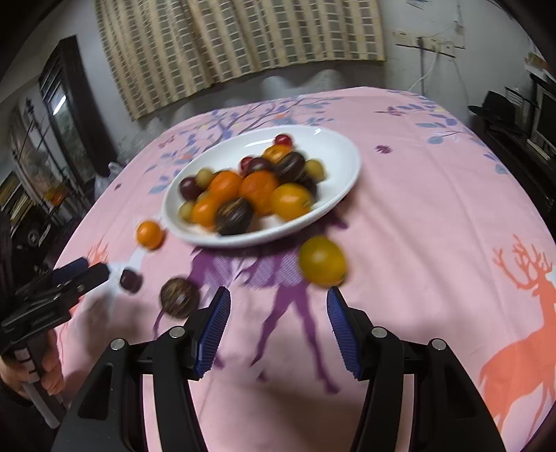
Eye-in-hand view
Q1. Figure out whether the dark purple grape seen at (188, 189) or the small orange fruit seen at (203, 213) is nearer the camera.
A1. the small orange fruit

